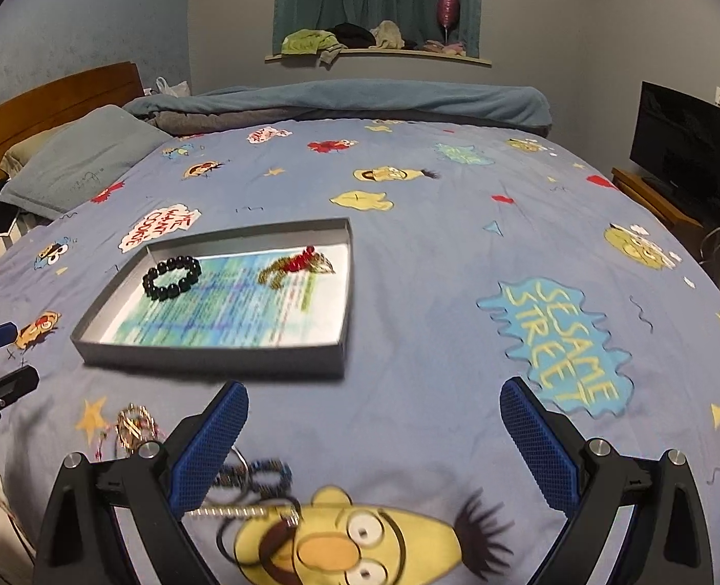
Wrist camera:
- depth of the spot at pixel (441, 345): 0.25 metres
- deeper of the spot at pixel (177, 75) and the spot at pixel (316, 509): the spot at pixel (177, 75)
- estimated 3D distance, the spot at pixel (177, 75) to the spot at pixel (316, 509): 2.62 metres
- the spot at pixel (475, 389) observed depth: 0.22 metres
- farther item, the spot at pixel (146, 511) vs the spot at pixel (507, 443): the spot at pixel (507, 443)
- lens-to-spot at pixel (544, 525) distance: 0.13 metres
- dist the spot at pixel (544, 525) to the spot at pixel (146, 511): 0.21 metres
